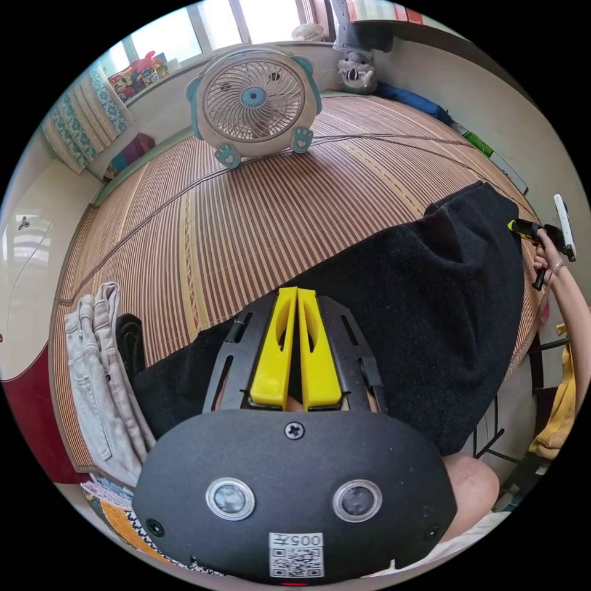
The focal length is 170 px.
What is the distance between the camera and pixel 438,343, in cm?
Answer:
It's roughly 17.8 cm from the lens.
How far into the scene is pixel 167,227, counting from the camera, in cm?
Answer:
About 31.9 cm.
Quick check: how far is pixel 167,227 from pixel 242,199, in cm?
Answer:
19.6 cm or so.
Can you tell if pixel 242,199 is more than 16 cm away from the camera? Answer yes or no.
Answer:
Yes
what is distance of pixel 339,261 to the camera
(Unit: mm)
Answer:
Looks like 238 mm.
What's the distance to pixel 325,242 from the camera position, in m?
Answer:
About 0.258 m from the camera.
